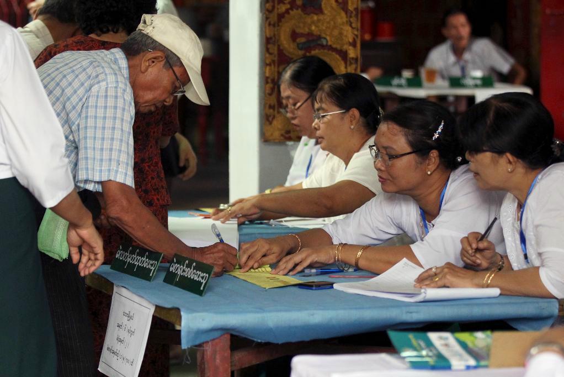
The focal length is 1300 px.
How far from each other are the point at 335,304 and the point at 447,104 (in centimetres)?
952

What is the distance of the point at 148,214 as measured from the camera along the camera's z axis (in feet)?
12.9

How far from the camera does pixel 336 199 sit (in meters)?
5.65

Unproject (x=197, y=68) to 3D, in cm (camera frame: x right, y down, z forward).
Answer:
(-27, -39, 419)

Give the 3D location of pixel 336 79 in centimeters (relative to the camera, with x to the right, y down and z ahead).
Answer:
(26, -51, 610)

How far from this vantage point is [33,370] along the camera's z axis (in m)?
3.44

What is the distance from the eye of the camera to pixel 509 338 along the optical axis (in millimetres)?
2726

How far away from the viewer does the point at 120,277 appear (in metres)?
4.11

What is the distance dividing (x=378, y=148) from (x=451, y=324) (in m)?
0.79

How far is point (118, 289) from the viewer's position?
3.94m

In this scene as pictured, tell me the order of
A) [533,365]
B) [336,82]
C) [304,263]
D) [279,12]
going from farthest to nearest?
[279,12] → [336,82] → [304,263] → [533,365]

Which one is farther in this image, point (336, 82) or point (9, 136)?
point (336, 82)

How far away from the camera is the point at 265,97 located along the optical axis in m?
8.08

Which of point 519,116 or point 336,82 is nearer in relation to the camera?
point 519,116

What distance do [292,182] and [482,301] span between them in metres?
4.26

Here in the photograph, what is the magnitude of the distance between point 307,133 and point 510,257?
305cm

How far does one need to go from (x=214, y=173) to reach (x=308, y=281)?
14204 millimetres

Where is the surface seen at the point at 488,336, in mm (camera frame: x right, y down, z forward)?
(458, 328, 2896)

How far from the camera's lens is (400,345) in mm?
2748

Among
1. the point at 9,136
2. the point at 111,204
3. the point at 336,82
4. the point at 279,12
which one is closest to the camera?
the point at 9,136

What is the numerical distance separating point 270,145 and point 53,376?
4.78 m

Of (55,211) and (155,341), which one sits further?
(155,341)

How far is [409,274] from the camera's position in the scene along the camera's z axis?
422 cm
